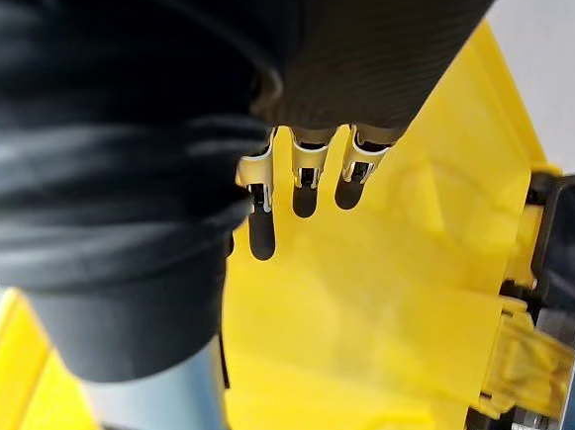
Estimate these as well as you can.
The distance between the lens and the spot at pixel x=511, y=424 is 9.9 inches.
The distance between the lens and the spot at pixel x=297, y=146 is 5.1 inches.
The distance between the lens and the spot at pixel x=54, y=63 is 1.5 inches.
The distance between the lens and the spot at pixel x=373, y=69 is 2.7 inches.
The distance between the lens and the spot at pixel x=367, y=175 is 5.9 inches.
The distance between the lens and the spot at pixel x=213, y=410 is 2.7 inches.
